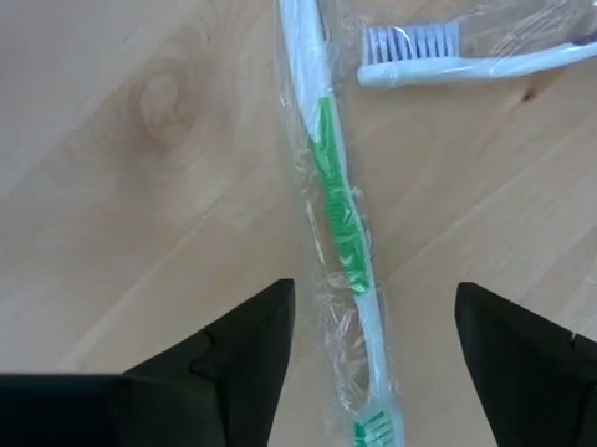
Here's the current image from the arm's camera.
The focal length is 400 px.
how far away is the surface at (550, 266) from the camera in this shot Approximately 13.5 cm
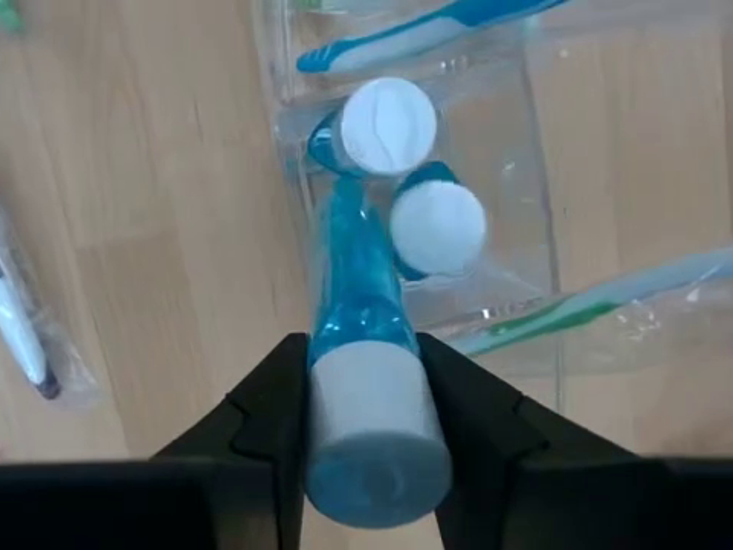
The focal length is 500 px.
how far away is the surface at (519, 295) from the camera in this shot Approximately 22.6 cm
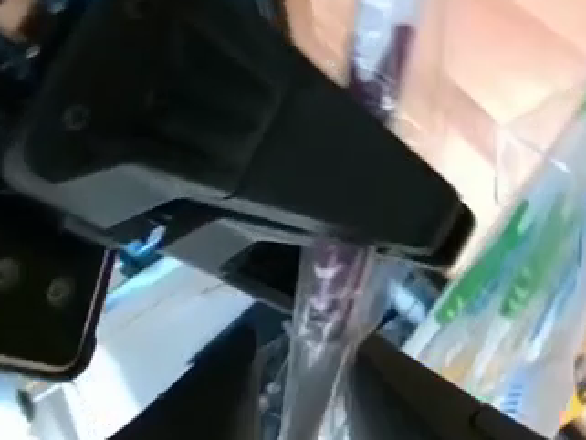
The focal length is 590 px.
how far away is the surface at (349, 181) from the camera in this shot Approximately 10.6 cm
